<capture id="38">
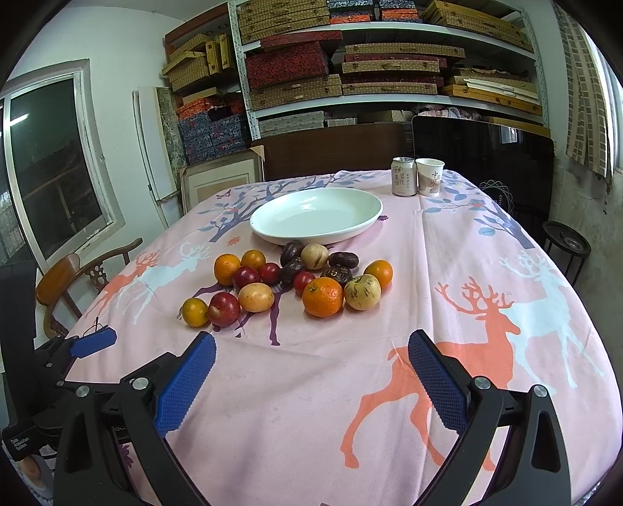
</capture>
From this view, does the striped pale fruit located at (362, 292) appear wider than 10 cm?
no
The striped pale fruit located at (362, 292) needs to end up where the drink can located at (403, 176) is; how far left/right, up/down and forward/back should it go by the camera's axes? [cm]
right 16.2 / up 24.0 / forward 26.5
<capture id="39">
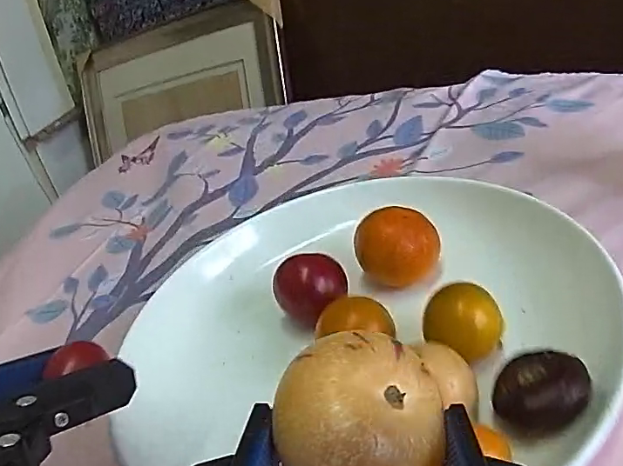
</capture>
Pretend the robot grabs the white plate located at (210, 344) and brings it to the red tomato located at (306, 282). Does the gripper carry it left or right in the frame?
right
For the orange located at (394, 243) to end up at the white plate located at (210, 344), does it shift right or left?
left
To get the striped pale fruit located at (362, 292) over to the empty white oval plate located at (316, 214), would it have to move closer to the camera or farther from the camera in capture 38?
farther
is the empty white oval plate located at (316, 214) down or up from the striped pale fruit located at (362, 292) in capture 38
up
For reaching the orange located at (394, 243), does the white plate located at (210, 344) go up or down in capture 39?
up
